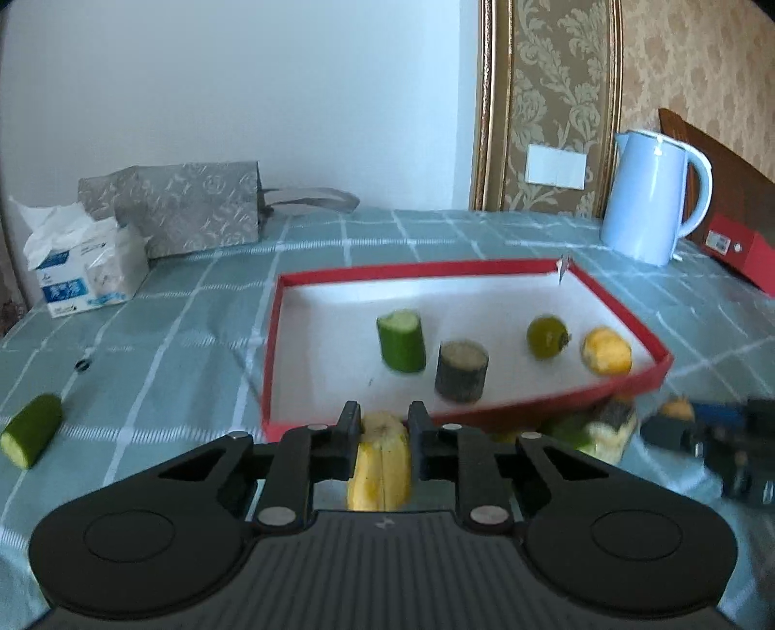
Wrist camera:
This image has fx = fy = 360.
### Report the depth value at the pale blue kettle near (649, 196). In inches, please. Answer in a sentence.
The distance from the camera to the pale blue kettle near (649, 196) is 18.5 in.

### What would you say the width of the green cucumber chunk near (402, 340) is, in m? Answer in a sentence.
The span of the green cucumber chunk near (402, 340) from edge to edge is 0.032 m.

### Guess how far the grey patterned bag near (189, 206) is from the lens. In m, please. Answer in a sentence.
Seen from the camera, the grey patterned bag near (189, 206) lies at a depth of 0.433 m.

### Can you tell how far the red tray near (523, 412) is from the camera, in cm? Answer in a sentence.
From the viewpoint of this photo, the red tray near (523, 412) is 20.3 cm away.

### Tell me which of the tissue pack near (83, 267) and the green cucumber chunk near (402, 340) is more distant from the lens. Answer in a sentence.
Of the tissue pack near (83, 267) and the green cucumber chunk near (402, 340), the one with the larger depth is the tissue pack.

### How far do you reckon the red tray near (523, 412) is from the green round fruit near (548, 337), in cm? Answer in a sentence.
The red tray near (523, 412) and the green round fruit near (548, 337) sit about 9.4 cm from each other.

